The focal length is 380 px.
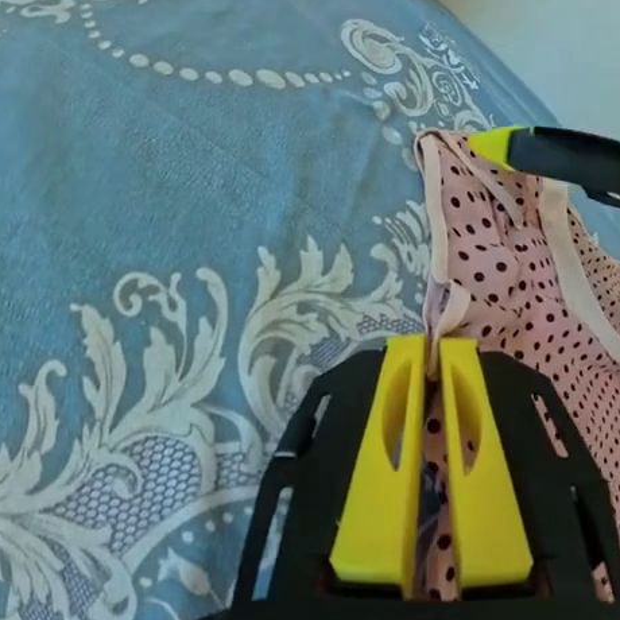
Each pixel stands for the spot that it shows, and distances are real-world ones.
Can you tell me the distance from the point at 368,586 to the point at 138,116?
0.678 feet

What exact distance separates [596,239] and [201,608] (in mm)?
564

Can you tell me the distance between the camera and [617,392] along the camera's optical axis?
0.934 ft

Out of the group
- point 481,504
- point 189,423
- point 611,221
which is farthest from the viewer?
point 611,221

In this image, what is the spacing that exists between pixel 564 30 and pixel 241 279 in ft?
2.17

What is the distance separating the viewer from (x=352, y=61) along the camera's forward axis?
27.9cm

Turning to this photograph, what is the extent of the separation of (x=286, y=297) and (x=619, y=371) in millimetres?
355

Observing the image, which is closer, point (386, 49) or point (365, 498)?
point (365, 498)

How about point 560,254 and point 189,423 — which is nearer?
point 189,423

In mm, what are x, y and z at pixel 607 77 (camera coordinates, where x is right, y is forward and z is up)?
(465, 447, 432)

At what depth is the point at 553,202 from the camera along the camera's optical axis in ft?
1.09

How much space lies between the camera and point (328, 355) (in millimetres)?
166

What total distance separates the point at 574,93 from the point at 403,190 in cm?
55.4

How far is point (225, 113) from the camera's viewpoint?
19.6cm

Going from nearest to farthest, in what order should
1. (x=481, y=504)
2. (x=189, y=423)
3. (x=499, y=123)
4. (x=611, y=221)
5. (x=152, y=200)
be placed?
(x=481, y=504) → (x=189, y=423) → (x=152, y=200) → (x=499, y=123) → (x=611, y=221)

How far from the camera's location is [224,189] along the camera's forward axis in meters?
0.18

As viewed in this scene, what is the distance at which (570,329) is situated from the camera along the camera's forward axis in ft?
0.86

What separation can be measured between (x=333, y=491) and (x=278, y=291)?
106 millimetres

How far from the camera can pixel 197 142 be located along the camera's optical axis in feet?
0.59

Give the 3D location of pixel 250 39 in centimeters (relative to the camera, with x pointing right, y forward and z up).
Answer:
(-5.4, 23.2, 18.4)

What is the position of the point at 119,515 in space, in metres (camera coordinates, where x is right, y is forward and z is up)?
(-0.066, 0.107, -0.061)

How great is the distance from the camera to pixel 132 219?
15.1 centimetres

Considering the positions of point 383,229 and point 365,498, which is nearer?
point 365,498
